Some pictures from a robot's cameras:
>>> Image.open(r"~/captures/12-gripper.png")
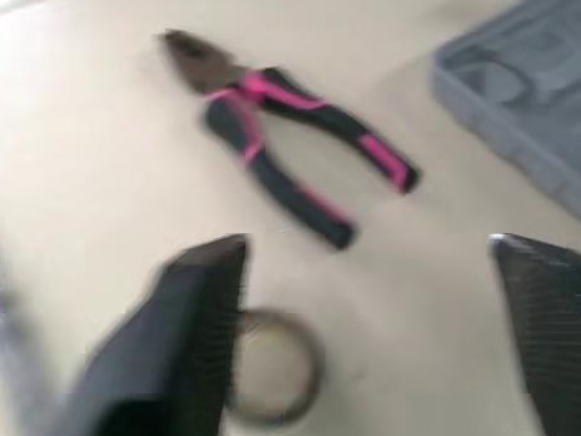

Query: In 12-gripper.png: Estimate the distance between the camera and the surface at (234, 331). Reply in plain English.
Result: It's 9.7 cm away.
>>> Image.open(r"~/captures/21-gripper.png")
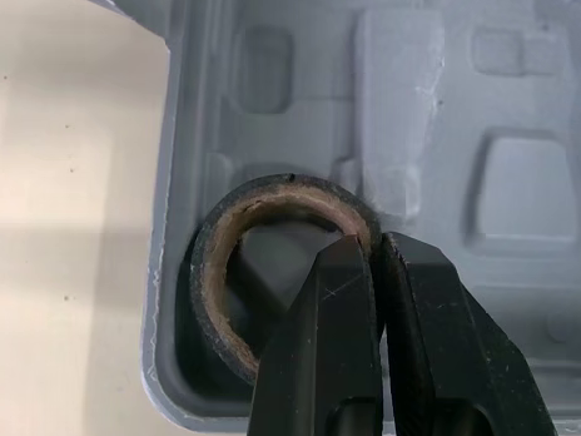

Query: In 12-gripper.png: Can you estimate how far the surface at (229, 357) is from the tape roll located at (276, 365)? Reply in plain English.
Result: Looks like 9.3 cm.
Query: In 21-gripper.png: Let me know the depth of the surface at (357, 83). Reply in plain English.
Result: Somewhere near 11.4 cm.
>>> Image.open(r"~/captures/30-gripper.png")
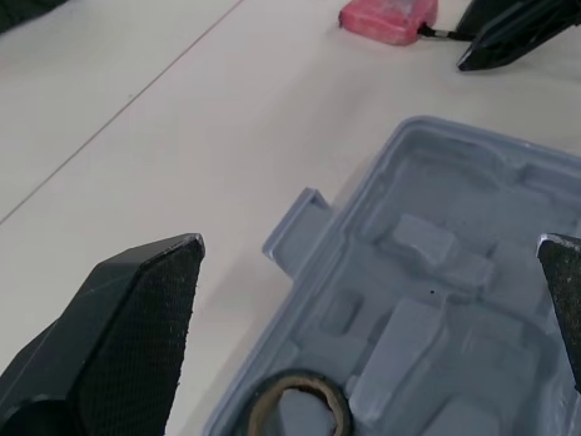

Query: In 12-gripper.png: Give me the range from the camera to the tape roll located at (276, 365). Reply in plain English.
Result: The tape roll located at (276, 365) sits about 17.9 cm away.
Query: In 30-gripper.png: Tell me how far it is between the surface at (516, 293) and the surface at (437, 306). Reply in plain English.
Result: roughly 3.5 cm
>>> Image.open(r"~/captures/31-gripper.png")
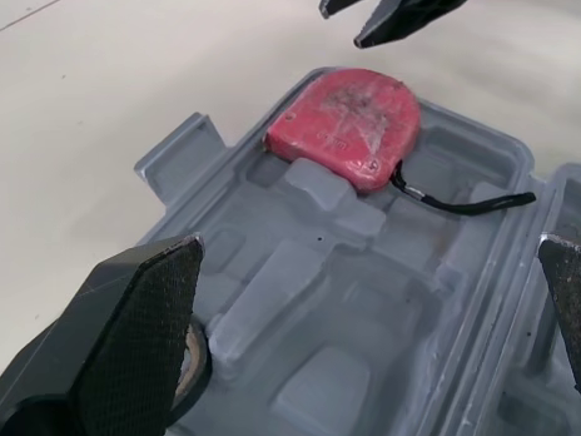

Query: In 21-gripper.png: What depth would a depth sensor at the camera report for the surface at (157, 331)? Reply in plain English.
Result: About 9.6 cm.
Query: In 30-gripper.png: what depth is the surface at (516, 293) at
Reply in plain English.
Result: That's 20.6 cm.
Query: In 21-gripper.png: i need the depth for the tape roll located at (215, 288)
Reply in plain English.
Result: 10.1 cm, roughly.
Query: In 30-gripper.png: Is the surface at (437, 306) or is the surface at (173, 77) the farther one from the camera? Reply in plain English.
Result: The farther one is the surface at (173, 77).
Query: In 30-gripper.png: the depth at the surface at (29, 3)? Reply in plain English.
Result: The surface at (29, 3) sits about 42.2 cm away.
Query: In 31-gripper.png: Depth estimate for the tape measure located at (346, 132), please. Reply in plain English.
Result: The camera is 22.2 cm from the tape measure located at (346, 132).
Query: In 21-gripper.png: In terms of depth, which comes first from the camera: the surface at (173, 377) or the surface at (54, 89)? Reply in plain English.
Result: That would be the surface at (173, 377).
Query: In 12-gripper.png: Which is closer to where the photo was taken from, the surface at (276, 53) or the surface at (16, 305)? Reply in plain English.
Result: Looks like the surface at (16, 305).
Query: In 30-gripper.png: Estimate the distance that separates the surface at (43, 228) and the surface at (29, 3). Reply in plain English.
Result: Roughly 24.2 cm.
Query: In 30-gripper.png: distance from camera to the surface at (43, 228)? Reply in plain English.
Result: Approximately 28.8 cm.
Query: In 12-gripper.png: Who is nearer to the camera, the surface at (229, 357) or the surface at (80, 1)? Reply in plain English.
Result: It's the surface at (229, 357).
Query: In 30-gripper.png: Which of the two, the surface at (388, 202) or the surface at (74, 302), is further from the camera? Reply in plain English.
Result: The surface at (388, 202), it's more distant.
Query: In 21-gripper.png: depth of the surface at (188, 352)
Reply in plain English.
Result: I'd say 10.0 cm.
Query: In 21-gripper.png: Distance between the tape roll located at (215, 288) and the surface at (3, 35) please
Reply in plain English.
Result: Straight line: 8.4 cm.
